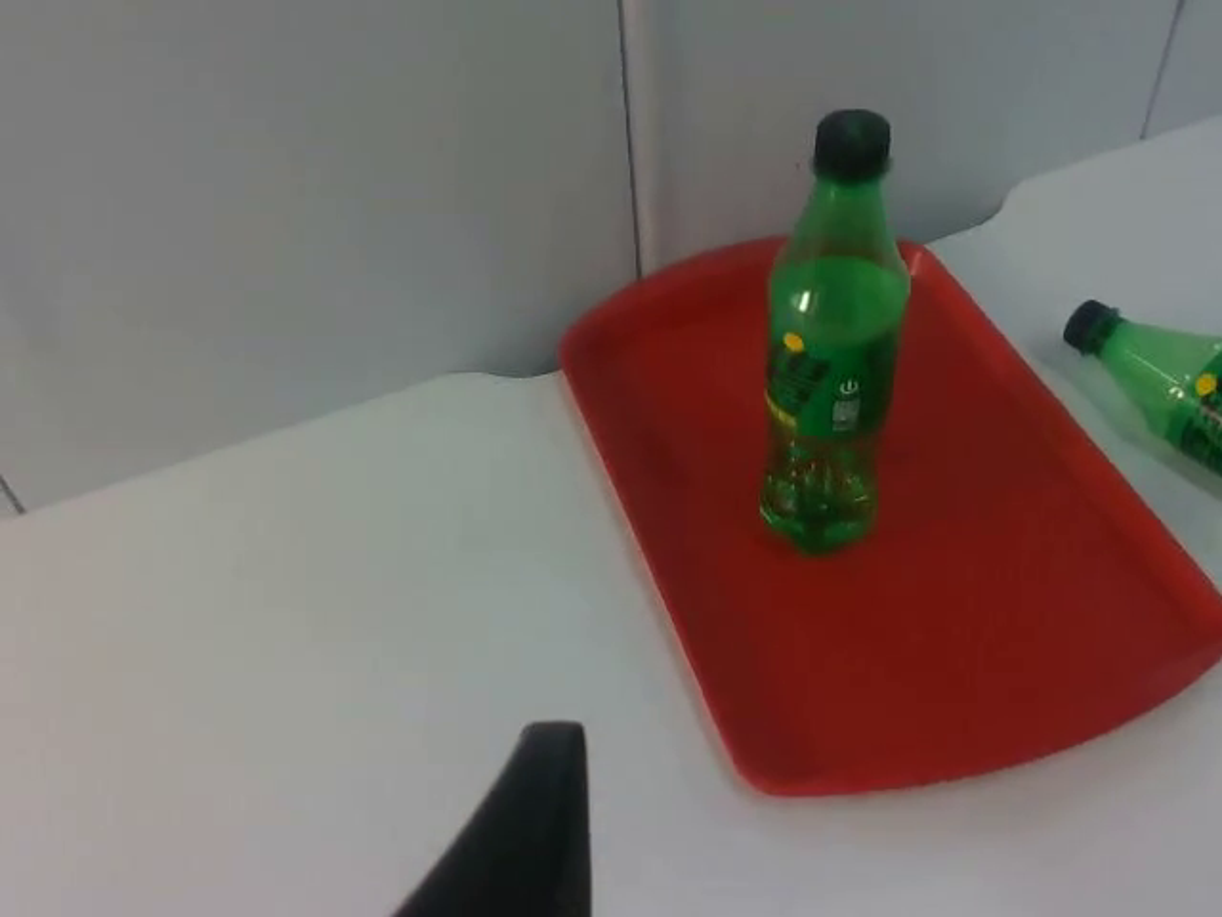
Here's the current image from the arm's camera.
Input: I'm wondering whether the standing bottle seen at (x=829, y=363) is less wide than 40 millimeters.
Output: no
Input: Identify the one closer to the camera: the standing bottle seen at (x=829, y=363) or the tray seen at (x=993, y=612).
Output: the standing bottle
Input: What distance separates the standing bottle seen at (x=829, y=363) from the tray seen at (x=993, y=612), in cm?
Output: approximately 17.1 centimeters
